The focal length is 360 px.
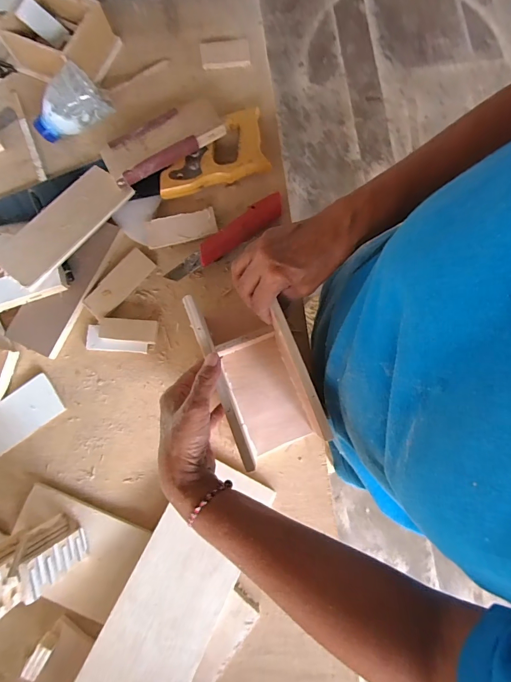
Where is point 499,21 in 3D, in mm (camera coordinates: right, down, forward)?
(930, -1214, 1382)

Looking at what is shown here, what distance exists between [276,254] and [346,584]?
250mm

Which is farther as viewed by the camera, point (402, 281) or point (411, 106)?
point (411, 106)

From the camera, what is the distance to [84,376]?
423mm

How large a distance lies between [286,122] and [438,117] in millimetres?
544

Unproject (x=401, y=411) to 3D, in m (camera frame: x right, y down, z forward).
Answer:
(0.094, 0.046, 0.234)

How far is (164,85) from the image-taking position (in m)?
0.491

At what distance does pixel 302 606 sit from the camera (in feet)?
0.790

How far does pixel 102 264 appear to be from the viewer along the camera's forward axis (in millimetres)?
440

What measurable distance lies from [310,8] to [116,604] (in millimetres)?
1911

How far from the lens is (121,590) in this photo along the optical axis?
36.7 cm

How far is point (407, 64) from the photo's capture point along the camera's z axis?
1.345 meters

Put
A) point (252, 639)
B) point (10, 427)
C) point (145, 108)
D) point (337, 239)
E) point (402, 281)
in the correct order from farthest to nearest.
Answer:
1. point (145, 108)
2. point (10, 427)
3. point (252, 639)
4. point (337, 239)
5. point (402, 281)

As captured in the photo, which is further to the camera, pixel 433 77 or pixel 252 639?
pixel 433 77

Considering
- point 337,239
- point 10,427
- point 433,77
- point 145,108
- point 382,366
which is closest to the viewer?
point 382,366

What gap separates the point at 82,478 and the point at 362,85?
1562mm

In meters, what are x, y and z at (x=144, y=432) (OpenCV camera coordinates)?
(-0.128, 0.105, 0.413)

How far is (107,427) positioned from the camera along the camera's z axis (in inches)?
16.29

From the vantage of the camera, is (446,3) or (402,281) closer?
(402,281)

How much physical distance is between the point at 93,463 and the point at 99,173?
1.164 ft

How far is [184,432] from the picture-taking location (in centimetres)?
29.3

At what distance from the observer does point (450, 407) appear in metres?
0.192

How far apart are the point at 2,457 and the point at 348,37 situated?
5.728 feet
